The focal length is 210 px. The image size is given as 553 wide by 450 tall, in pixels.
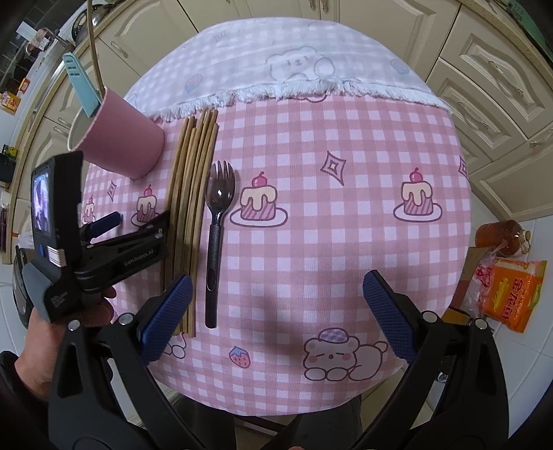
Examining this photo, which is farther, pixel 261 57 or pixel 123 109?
pixel 261 57

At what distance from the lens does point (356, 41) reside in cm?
20.5

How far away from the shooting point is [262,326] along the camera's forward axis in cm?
18.1

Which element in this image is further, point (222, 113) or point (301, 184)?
point (222, 113)

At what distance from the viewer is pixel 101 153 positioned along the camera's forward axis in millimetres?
159

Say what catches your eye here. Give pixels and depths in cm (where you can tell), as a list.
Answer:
- oil bottle (500, 238)
- cup (121, 141): 17.1 cm
- chopsticks (190, 194): 21.4 cm
- orange packet (515, 294)
- spork (216, 221): 20.0 cm
- light blue handle (79, 83)

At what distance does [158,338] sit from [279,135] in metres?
0.196

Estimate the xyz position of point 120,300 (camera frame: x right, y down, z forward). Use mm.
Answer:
(-219, 121, 217)

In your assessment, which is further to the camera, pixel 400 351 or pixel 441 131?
pixel 441 131

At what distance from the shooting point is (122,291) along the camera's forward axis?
218 mm

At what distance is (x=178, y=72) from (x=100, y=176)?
0.208 metres

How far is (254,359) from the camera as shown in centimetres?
17.7

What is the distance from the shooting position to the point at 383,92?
0.616ft

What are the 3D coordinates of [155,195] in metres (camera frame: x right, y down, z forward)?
(-0.148, -0.022, 0.225)

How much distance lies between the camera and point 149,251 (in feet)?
0.490

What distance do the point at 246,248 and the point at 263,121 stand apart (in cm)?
13.1

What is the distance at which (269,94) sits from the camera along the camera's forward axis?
211 mm

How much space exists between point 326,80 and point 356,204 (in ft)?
0.471
